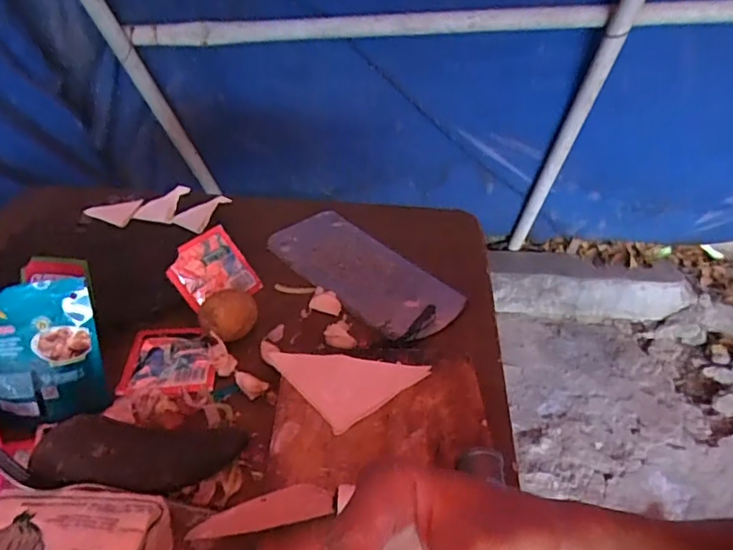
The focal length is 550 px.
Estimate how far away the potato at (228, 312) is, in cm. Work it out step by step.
Edges: (198, 315), (257, 315)
True size ≈ 5.5 cm
Size in the image = 257 - 198 = 59 px
Distance = focal length × true size / size in the image = 550 × 5.5 / 59 = 51.3 cm
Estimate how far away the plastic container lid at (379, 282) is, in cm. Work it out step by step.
Edges: (287, 227), (444, 328)
True size ≈ 20.2 cm
Size in the image = √((444 - 287)² + (328 - 227)²) = 187 px
Distance = focal length × true size / size in the image = 550 × 20.2 / 187 = 59.4 cm
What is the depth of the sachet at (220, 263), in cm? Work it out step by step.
Edges: (208, 229), (254, 293)
True size ≈ 7.9 cm
Size in the image = √((254 - 208)² + (293 - 229)²) = 79 px
Distance = focal length × true size / size in the image = 550 × 7.9 / 79 = 55.0 cm
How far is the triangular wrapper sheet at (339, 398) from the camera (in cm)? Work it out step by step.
Edges: (268, 353), (429, 374)
True size ≈ 13.7 cm
Size in the image = √((429 - 268)² + (374 - 353)²) = 162 px
Distance = focal length × true size / size in the image = 550 × 13.7 / 162 = 46.5 cm
